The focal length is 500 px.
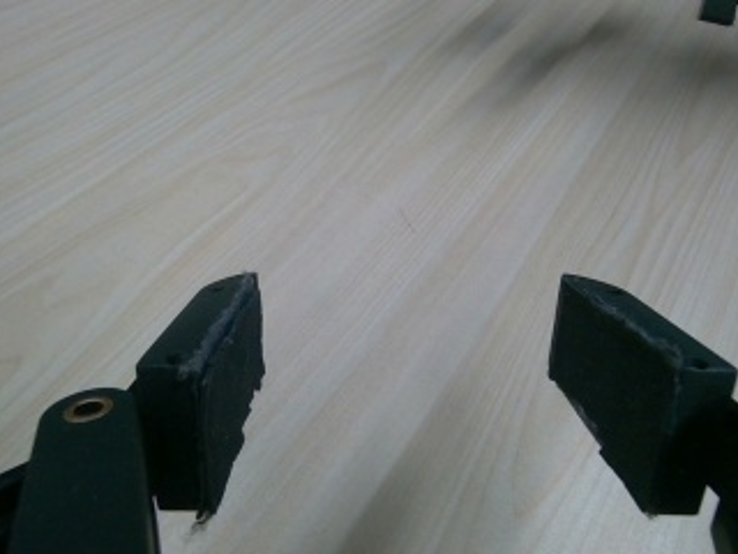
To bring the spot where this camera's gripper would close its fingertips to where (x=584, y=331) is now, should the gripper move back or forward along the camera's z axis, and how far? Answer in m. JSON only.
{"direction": "back", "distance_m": 0.022}

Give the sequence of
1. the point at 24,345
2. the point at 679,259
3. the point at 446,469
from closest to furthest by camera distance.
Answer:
1. the point at 446,469
2. the point at 24,345
3. the point at 679,259

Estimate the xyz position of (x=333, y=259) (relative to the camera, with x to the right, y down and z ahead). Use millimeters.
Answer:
(-15, -7, 206)

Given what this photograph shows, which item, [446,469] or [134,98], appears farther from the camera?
[134,98]

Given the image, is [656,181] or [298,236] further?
[656,181]

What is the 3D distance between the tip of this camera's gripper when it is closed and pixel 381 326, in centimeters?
7.5

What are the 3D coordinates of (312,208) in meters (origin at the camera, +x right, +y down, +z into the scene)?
(-0.025, -0.030, 0.223)

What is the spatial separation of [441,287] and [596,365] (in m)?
0.11

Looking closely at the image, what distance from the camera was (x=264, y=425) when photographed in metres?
0.16

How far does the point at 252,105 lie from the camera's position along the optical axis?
10.63 inches

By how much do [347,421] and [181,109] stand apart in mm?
195

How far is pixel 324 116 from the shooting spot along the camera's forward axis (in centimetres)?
26.5

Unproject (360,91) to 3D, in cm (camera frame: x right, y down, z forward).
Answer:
(-0.5, -10.4, 28.0)

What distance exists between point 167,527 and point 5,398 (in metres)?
0.08

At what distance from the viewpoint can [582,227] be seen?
22.0 cm

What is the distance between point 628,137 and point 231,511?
253 millimetres

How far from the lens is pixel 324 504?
5.84 inches

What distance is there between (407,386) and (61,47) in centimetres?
30.0

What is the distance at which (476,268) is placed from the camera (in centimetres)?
20.4

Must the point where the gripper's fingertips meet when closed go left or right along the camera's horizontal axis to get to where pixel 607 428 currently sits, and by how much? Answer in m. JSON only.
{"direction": "right", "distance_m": 0.031}

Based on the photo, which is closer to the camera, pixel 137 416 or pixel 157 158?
pixel 137 416

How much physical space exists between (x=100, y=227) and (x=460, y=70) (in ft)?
0.70

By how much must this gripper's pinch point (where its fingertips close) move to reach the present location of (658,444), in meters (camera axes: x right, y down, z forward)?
(0.032, 0.018, -0.041)

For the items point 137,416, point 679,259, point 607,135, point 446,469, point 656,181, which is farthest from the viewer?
point 607,135

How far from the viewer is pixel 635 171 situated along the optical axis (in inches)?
9.59

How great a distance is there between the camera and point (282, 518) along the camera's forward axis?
5.72 inches

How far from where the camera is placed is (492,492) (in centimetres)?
15.1
